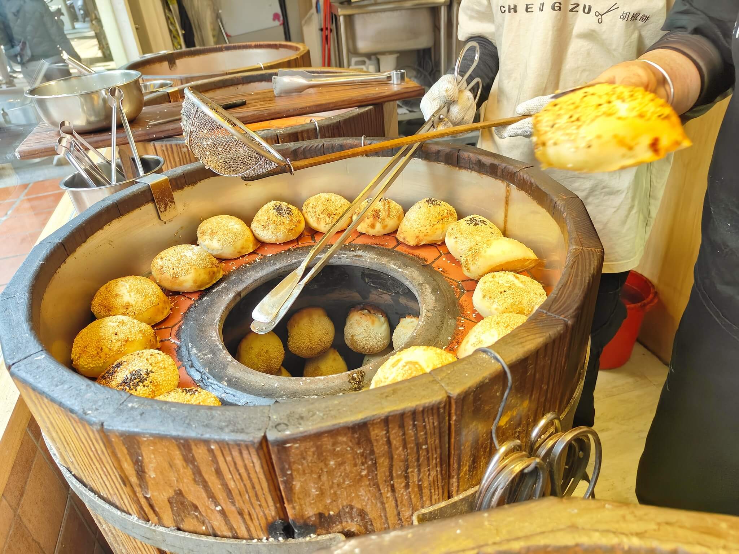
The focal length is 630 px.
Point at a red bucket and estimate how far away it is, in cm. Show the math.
Position in the image: (633, 322)
Opposite edges: (611, 368), (645, 277)
Apparent size = √((645 − 611)² + (368 − 277)²) = 97 px
Actual size ≈ 25.0 cm
Distance from the camera = focal length × actual size / apparent size = 630 × 25.0 / 97 = 162.4 cm
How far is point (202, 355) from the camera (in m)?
0.836
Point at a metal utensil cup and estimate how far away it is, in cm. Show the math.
Position in the image: (101, 192)
Opposite edges: (69, 196), (163, 162)
Apparent size = √((163 − 69)² + (196 − 162)²) = 100 px
Actual size ≈ 16.3 cm
Distance from the camera = focal length × actual size / apparent size = 630 × 16.3 / 100 = 102.7 cm
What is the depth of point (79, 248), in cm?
88.7
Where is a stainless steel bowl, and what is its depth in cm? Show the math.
Position in the image: (87, 99)
Opposite edges: (35, 105), (142, 91)
Apparent size = √((142 − 35)² + (105 − 91)²) = 108 px
Actual size ≈ 21.3 cm
Distance from the camera = focal length × actual size / apparent size = 630 × 21.3 / 108 = 124.2 cm
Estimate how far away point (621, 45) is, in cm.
107.3
